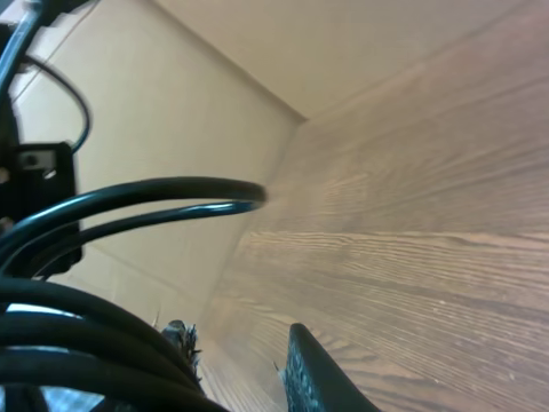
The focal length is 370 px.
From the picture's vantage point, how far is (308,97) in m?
1.006

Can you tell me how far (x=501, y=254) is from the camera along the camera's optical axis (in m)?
0.384

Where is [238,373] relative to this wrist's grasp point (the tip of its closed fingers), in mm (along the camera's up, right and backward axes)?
(-268, -59, -573)

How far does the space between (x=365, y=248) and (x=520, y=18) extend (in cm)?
39.6

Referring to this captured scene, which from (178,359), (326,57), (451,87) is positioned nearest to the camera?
(178,359)

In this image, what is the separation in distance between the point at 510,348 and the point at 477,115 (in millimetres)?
318

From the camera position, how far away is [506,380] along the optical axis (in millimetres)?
321

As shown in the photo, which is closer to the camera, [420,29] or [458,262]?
[458,262]

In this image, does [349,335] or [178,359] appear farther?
[349,335]

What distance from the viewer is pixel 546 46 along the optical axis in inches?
19.04

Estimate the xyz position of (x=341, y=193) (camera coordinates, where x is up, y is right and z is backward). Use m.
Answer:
(0.023, 0.124, -0.709)

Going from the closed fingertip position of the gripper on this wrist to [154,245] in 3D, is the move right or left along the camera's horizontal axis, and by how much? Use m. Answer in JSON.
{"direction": "left", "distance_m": 0.309}

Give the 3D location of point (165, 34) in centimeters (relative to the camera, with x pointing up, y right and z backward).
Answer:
(47.0, -30.1, -99.5)

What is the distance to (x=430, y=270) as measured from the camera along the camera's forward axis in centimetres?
44.4

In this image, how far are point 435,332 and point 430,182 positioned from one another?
0.213m

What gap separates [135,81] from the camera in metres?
0.960

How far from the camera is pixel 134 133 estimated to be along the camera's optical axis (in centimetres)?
95.3

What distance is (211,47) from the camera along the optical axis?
1.027m

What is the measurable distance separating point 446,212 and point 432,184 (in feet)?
0.191

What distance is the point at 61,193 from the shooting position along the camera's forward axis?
0.182m

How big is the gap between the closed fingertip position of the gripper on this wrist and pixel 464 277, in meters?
0.374

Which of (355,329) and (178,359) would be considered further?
(355,329)

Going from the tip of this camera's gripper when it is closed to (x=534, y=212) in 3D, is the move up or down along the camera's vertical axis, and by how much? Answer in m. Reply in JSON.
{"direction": "up", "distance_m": 0.028}

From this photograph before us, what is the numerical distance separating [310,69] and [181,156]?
404 millimetres

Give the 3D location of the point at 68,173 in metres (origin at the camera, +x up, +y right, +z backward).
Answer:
(0.017, -0.107, -0.184)

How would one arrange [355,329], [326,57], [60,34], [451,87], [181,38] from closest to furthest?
[355,329], [451,87], [326,57], [60,34], [181,38]

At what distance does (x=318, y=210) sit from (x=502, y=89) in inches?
14.20
